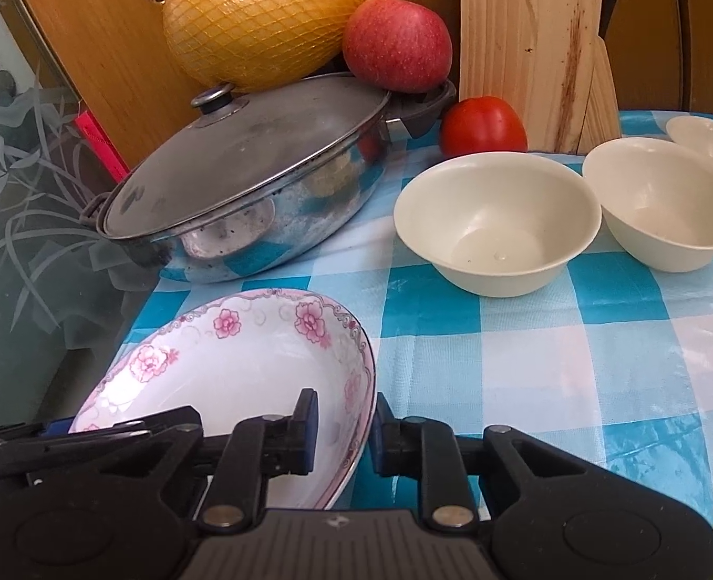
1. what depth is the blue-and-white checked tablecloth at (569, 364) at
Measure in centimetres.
~16.7 centimetres.
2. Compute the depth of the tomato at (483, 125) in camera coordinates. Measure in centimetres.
~25.4 centimetres.
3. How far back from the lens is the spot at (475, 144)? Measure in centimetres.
~26.0 centimetres.
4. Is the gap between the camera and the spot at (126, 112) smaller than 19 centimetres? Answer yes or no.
No.
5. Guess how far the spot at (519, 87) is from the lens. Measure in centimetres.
~26.8 centimetres.
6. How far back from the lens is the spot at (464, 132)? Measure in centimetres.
~26.1 centimetres.
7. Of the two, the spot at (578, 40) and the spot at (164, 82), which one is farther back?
The spot at (164, 82).
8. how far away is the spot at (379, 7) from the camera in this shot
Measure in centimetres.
~21.7 centimetres.
